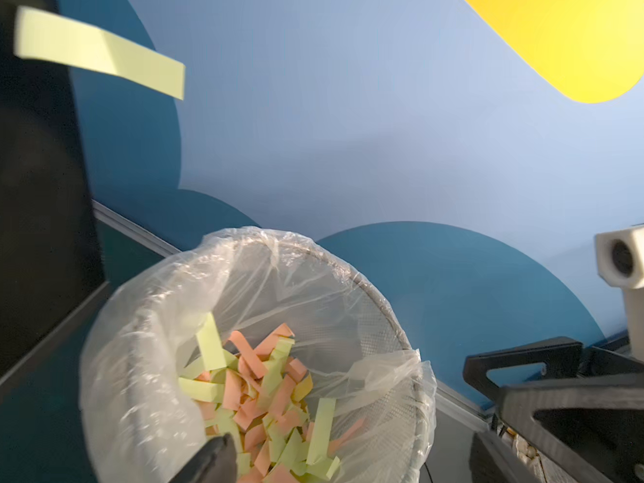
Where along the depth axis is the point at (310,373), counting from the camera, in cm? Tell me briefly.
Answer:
From the viewpoint of this photo, the point at (310,373) is 42.4 cm away.
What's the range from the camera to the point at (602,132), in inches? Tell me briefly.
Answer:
Relative to the camera, the point at (602,132) sits at a depth of 14.1 in.
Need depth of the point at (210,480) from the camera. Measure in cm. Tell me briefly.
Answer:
Seen from the camera, the point at (210,480) lies at a depth of 7.9 cm.
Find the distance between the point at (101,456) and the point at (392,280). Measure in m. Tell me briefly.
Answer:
Measured point to point, the point at (101,456) and the point at (392,280) are 0.451 m apart.
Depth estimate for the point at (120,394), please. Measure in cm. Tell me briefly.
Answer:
The range from the camera to the point at (120,394) is 19.7 cm.
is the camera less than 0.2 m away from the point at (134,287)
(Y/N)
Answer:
N.
